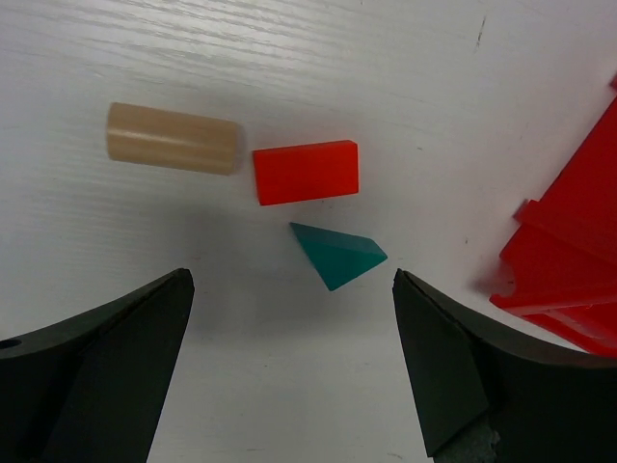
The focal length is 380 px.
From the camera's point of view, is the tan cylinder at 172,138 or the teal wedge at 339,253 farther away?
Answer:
The teal wedge is farther.
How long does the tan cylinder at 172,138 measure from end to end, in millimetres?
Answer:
That's around 59 millimetres.
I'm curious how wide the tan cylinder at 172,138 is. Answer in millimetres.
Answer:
Close to 23 millimetres.
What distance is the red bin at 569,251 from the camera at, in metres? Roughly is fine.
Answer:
Approximately 0.20 metres.
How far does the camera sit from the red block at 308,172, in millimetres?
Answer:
Depth: 181 millimetres.
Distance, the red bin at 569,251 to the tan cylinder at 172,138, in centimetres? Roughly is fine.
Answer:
Looks like 20 centimetres.
